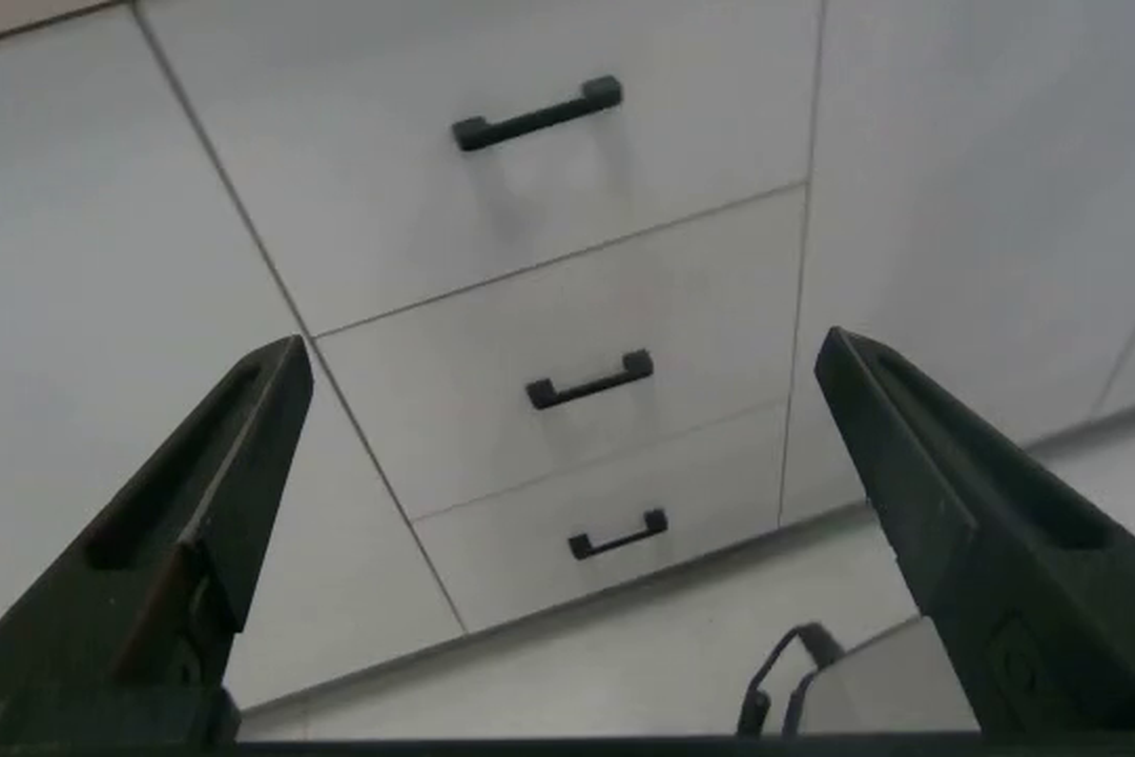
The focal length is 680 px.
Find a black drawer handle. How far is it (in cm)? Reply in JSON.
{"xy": [656, 522], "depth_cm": 68.3}
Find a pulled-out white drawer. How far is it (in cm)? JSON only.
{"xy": [690, 490], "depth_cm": 68.8}
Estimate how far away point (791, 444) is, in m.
0.690
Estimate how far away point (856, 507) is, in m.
0.883
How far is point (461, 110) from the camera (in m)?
0.388
